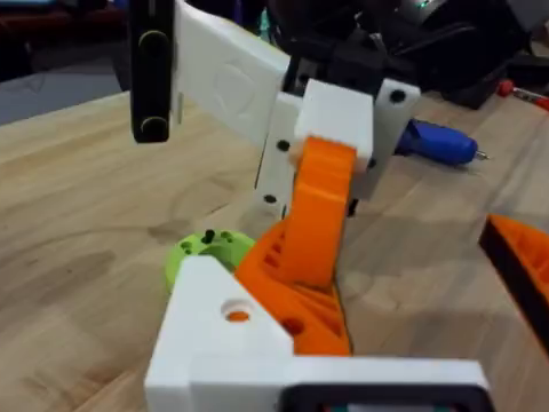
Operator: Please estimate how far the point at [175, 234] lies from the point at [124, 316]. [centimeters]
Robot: 10.6
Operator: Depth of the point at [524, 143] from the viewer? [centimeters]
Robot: 68.2
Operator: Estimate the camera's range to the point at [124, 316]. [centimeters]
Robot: 34.1
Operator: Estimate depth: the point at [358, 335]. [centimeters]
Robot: 34.6
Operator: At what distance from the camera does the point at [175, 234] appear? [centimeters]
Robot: 42.5
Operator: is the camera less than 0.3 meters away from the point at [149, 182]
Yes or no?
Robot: No.
